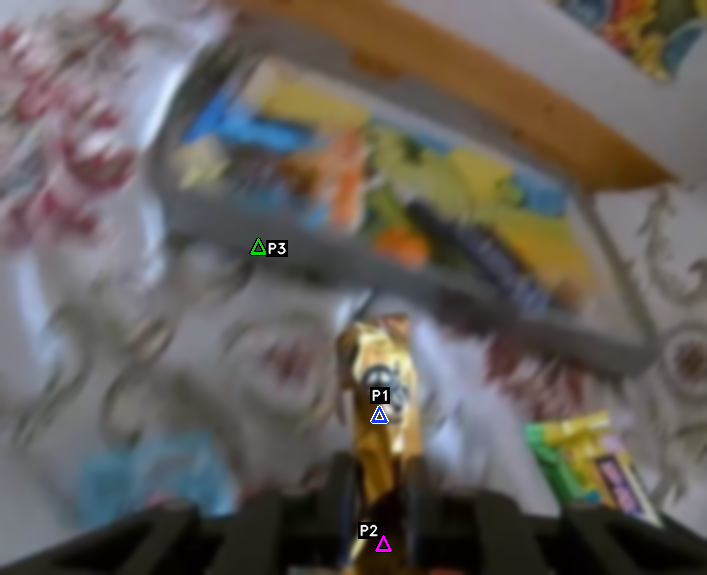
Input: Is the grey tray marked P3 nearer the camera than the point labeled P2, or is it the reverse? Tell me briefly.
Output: Going with the point labeled P2.
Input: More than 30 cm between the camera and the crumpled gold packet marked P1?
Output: No.
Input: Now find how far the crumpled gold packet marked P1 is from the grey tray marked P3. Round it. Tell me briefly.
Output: Just about 18 cm.
